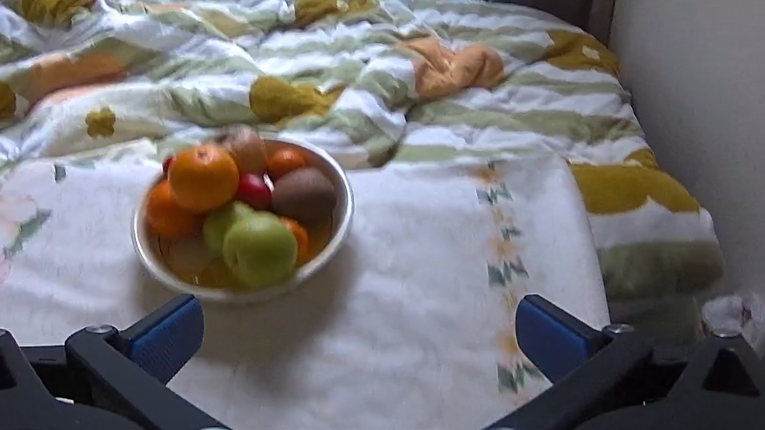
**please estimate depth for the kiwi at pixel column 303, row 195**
Along the camera's viewing axis, the kiwi at pixel column 303, row 195 is 0.419m out.

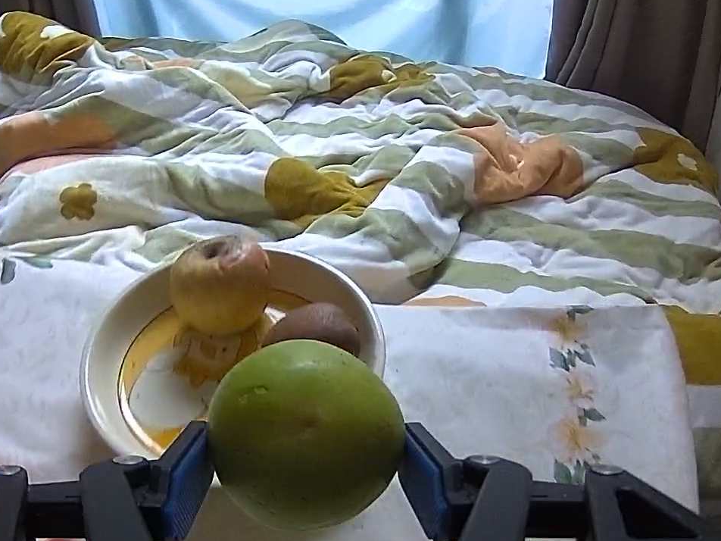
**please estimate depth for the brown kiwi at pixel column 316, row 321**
Along the camera's viewing axis, the brown kiwi at pixel column 316, row 321 is 0.357m out.

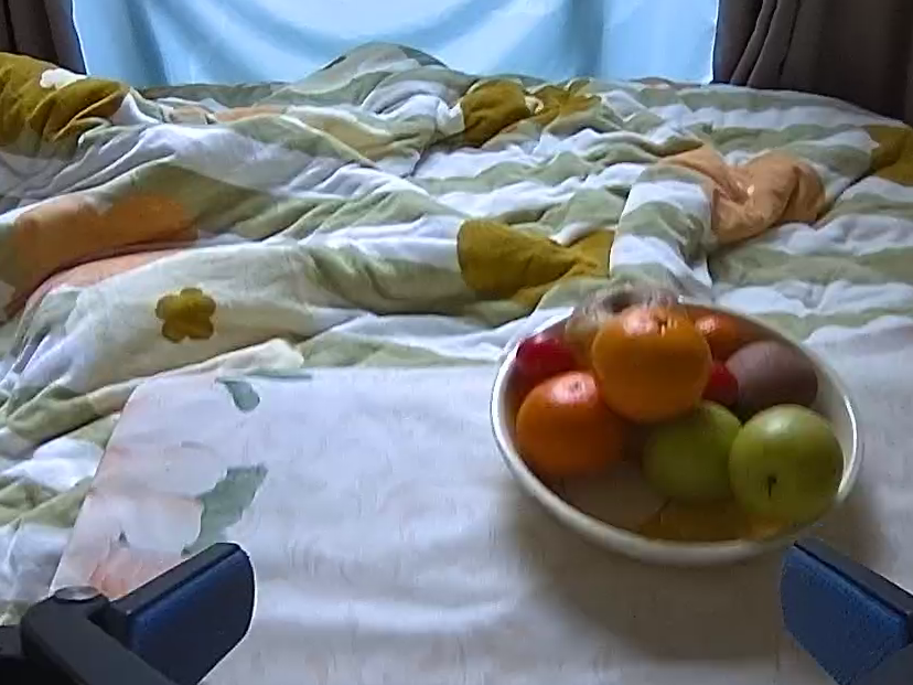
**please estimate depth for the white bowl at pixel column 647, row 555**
Along the camera's viewing axis, the white bowl at pixel column 647, row 555 is 0.364m out.

